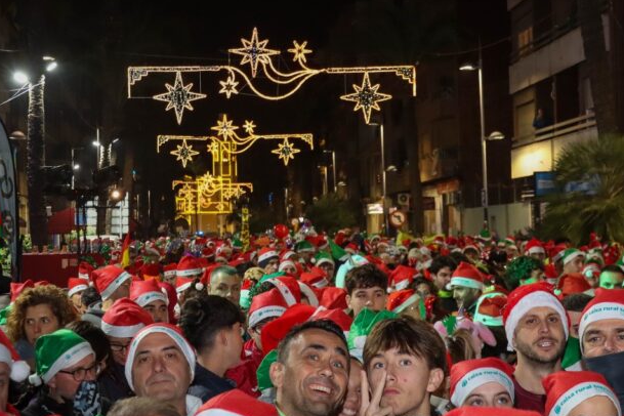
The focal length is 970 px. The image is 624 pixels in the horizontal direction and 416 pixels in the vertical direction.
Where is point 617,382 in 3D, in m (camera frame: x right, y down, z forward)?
(1.65, 0.95, 5.15)

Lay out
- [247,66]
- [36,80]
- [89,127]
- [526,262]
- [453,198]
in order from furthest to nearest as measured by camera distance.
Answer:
[89,127] > [453,198] > [36,80] > [247,66] > [526,262]

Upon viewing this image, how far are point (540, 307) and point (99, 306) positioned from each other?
518 cm

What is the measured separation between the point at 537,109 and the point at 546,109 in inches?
23.8

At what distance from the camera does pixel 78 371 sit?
5941 millimetres

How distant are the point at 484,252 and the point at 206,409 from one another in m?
17.9

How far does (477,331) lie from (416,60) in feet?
120

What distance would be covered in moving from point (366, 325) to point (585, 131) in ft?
101

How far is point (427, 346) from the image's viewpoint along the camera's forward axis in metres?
5.23

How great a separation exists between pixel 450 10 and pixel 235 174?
19023 millimetres

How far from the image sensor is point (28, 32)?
27028 mm

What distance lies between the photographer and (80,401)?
19.0 feet

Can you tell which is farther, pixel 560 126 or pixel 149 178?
pixel 149 178

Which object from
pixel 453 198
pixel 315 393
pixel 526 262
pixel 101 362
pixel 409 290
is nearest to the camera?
pixel 315 393

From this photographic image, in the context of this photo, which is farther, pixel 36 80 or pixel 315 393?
pixel 36 80

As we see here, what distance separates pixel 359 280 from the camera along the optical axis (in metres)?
8.88

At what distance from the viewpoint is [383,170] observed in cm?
6395

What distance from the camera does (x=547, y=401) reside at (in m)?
4.55

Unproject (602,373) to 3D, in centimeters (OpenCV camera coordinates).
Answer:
(159, 90, 521)

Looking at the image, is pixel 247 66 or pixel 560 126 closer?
pixel 247 66

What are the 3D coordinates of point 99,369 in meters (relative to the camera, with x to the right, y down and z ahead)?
(-1.37, 1.05, 6.42)

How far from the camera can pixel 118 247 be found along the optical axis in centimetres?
2665

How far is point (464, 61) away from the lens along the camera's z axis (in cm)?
5836
